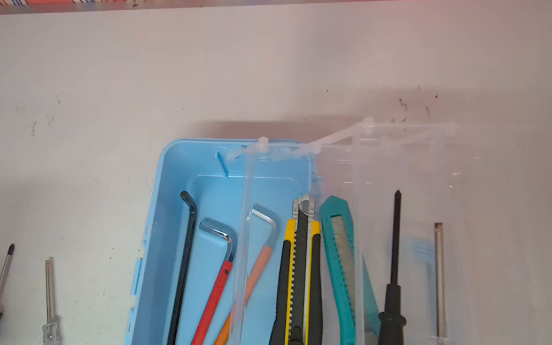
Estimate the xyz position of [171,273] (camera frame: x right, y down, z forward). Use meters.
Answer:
(-0.116, 0.104, 0.328)

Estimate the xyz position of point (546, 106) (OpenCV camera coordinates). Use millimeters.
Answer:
(297, -67, 400)

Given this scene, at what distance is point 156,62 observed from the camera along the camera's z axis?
1.501 feet

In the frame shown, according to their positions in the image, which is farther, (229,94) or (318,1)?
(318,1)

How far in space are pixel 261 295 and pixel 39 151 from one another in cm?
36.2

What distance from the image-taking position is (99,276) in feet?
1.119

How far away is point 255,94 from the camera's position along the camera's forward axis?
42.7 centimetres

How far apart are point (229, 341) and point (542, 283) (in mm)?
301

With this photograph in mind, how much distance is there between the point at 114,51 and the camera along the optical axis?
47.0 cm

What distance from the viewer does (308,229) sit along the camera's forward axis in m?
0.266

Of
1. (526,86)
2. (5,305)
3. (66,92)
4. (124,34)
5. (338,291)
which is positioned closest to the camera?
(338,291)

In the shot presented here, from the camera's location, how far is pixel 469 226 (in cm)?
35.1

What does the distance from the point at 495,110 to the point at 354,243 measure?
0.266 metres

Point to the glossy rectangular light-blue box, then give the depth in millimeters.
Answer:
(145, 330), 272 millimeters

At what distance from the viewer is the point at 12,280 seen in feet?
1.123

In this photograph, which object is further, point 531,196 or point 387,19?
point 387,19

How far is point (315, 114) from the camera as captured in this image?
0.411 metres

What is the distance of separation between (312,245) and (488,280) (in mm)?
195
